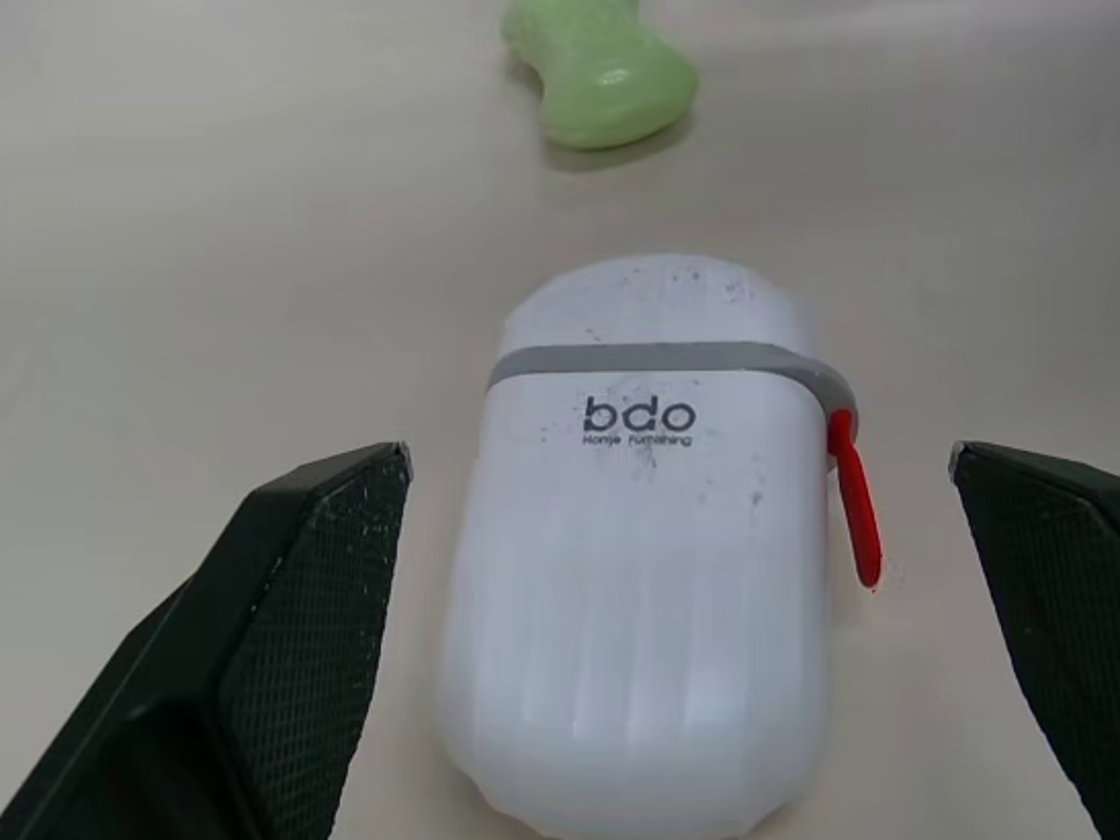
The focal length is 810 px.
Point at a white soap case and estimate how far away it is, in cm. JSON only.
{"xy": [631, 687], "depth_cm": 11.5}
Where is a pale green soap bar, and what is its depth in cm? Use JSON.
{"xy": [617, 82], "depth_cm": 23.8}
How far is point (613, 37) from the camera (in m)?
0.247
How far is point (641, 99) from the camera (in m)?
0.239
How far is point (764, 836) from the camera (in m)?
0.127
